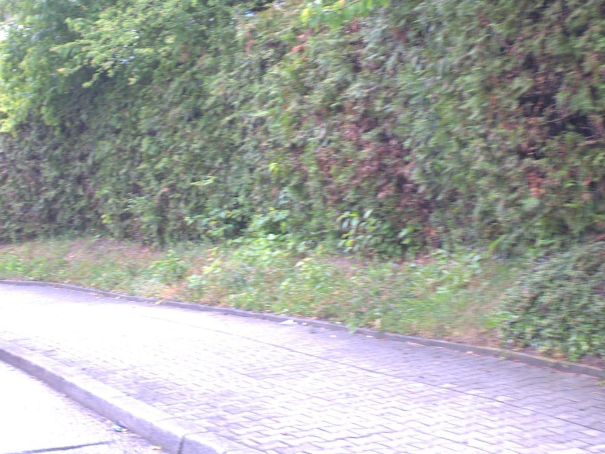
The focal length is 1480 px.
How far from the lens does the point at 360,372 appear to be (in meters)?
10.1

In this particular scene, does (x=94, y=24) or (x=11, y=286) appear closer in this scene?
(x=94, y=24)

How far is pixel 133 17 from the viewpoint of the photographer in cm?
1889

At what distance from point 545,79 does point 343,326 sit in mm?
3096

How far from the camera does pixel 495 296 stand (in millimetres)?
10842

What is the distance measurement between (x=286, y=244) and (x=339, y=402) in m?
6.14

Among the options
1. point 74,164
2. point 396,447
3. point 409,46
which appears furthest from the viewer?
point 74,164

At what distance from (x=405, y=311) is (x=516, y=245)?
105 cm

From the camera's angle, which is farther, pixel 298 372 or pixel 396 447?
pixel 298 372

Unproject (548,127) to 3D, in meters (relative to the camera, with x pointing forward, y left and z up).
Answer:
(9.74, -1.61, 0.65)

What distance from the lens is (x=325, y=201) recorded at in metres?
14.3

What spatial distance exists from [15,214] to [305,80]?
10839mm

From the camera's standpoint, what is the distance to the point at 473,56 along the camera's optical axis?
10.4 metres

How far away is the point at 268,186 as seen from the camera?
15.6m

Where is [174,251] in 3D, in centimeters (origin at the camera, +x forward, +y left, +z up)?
(1903, 165, -31)

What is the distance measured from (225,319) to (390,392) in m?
5.32

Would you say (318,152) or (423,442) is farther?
(318,152)

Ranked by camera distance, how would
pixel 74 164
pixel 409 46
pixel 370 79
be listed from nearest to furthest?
pixel 409 46 < pixel 370 79 < pixel 74 164

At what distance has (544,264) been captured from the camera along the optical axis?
396 inches

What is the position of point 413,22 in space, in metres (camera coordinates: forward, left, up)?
(12.14, -0.91, 1.66)

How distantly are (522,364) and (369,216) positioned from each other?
3.81 metres

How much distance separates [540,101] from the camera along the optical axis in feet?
31.6

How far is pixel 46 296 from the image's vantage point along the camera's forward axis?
19428 millimetres
